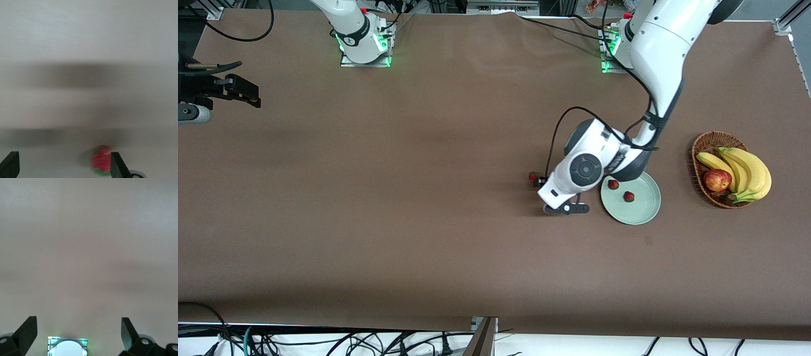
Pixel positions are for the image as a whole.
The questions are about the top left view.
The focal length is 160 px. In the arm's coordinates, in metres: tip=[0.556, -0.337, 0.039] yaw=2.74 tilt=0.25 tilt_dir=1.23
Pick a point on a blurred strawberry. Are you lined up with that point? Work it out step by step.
Blurred strawberry: at (101, 160)
Where the gripper would land: (66, 133)
Gap right in the picture ≈ 0.046 m
Gap up in the picture ≈ -0.036 m
Picture right, in the arm's axes = (cos(yaw), sin(yaw)) = (cos(2.74), sin(2.74)) = (-0.920, 0.391)
Picture up, in the arm's axes = (-sin(yaw), cos(yaw)) = (-0.391, -0.920)
Move = gap right · picture right + gap up · picture up = 0.046 · (-0.920, 0.391) + (-0.036) · (-0.391, -0.920) = (-0.028, 0.051) m
New position = tip + move = (0.556, -0.337) + (-0.028, 0.051) = (0.528, -0.286) m
Distance to move = √((-0.028)² + 0.051²) = 0.058 m
Lined up (within 0.02 m)? 0.058 ≥ 0.02, so no
